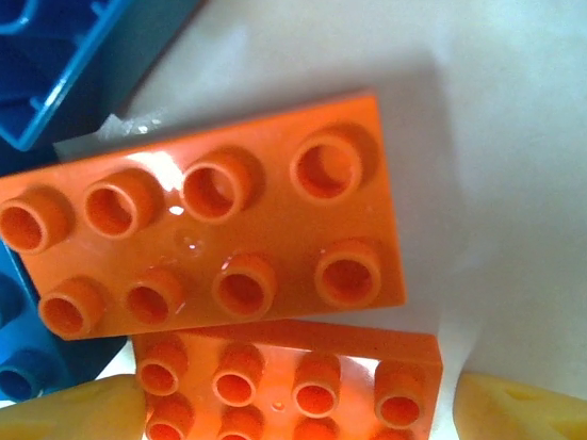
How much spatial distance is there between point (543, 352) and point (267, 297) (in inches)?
2.38

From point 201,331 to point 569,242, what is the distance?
7.1 cm

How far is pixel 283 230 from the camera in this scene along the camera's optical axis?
6.2 cm

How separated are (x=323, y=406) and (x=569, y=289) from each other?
0.05 metres

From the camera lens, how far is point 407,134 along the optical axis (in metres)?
0.07

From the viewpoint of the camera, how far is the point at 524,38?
6.5 centimetres

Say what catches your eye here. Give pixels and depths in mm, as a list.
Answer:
- orange brick (289, 404): 85 mm

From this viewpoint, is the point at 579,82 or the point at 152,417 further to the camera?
the point at 152,417

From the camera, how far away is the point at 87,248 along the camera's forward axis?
2.71 inches

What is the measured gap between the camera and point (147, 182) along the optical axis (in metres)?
0.06

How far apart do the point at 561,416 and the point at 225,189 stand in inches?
2.66

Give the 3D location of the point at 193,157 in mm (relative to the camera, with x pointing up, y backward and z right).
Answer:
(9, -61, -14)

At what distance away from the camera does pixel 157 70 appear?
0.08 metres

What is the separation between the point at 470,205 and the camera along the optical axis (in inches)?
2.97

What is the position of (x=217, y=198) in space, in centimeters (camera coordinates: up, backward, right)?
(0.3, -6.2, -1.1)

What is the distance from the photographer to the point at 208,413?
8.9 cm

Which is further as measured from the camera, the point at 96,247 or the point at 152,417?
the point at 152,417
